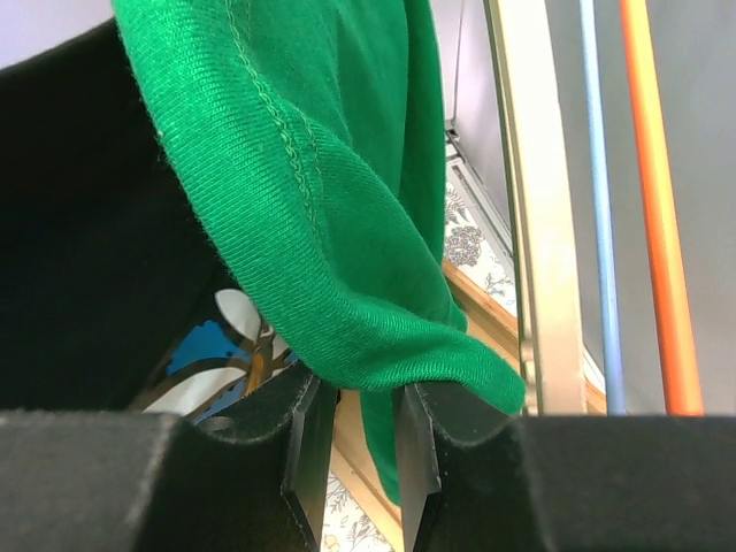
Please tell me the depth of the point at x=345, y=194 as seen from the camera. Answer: approximately 0.102 m
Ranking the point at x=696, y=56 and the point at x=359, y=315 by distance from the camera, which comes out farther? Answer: the point at x=696, y=56
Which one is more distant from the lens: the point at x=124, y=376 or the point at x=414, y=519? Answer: the point at x=124, y=376
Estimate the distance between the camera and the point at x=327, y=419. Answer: approximately 0.117 m
